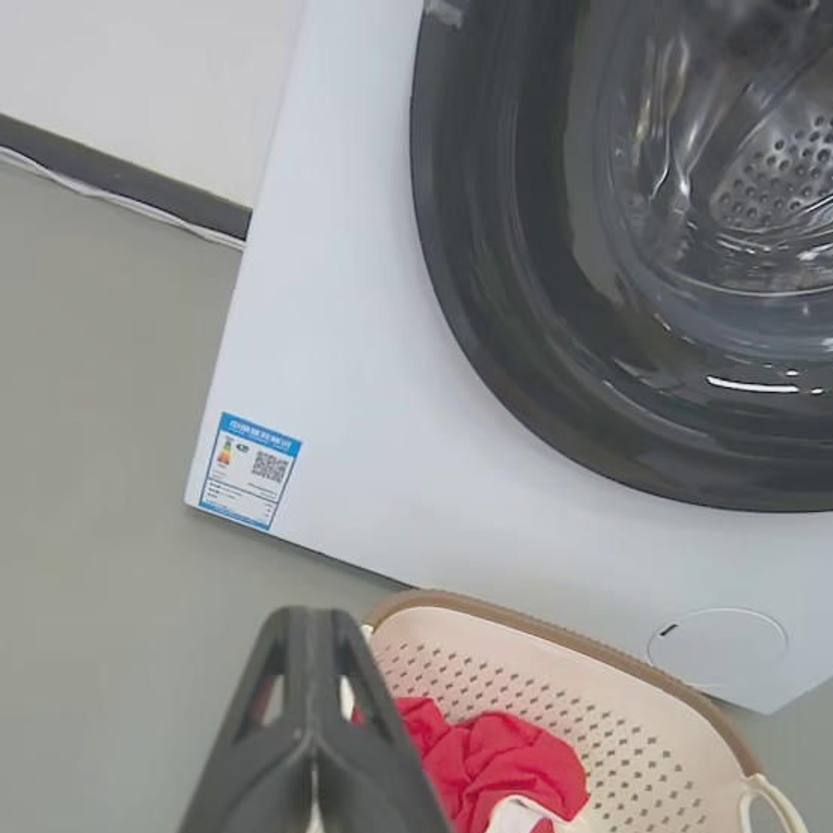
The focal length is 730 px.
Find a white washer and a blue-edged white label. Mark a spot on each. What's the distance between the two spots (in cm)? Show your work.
White washer: at (368, 454), depth ≈ 57.0 cm
Blue-edged white label: at (255, 454), depth ≈ 59.5 cm
Offset across the image ≈ 9.0 cm
Depth offset = 59.5 - 57.0 = 2.5 cm
Total distance = √(offset across the image² + depth offset²) = √(9.0² + 2.5²) = 9.3 cm
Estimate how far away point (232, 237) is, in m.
1.043
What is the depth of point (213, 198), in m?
1.047
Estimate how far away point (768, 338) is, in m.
0.455
